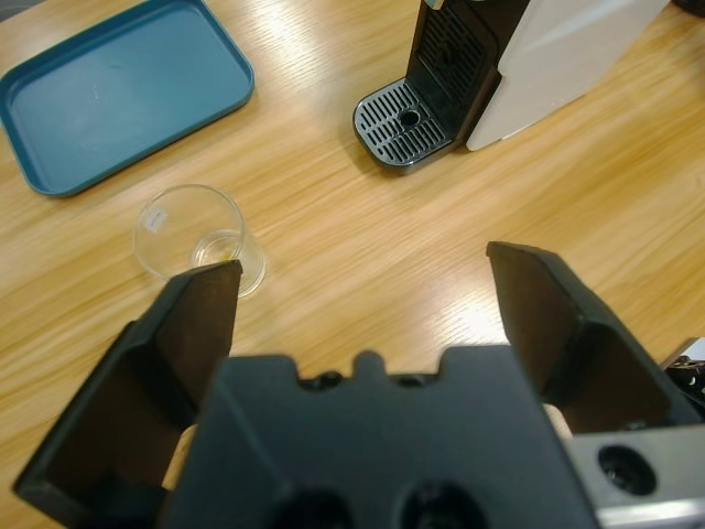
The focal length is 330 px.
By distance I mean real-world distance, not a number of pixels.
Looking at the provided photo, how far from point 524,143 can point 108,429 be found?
401 mm

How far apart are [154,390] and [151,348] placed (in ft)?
0.04

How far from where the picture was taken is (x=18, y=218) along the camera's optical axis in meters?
0.30

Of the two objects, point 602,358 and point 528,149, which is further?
point 528,149

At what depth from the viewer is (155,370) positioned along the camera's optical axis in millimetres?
75

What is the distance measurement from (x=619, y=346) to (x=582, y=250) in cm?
30.6

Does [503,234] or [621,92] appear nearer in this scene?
[503,234]

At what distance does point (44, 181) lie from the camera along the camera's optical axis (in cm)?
30.7

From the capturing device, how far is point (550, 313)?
0.287ft

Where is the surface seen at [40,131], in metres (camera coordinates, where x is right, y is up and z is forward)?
(-0.321, 0.155, 0.317)

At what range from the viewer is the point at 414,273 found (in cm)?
31.1

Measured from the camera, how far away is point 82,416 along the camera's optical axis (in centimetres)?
5.8

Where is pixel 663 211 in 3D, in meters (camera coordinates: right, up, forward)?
(0.320, 0.079, 0.339)

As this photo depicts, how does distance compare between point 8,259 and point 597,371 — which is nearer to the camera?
point 597,371

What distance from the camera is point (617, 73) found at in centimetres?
37.2

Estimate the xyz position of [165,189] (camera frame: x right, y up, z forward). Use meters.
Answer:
(-0.187, 0.093, 0.314)

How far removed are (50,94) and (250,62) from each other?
209mm

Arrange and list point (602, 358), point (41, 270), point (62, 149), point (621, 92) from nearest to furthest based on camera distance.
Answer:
point (602, 358)
point (41, 270)
point (62, 149)
point (621, 92)

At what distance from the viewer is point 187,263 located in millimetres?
300

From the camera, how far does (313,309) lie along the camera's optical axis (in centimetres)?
29.9

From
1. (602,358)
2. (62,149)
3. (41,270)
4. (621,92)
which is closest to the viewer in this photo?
(602,358)

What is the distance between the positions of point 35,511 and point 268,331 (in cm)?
23.3

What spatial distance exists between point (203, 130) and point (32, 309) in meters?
0.23
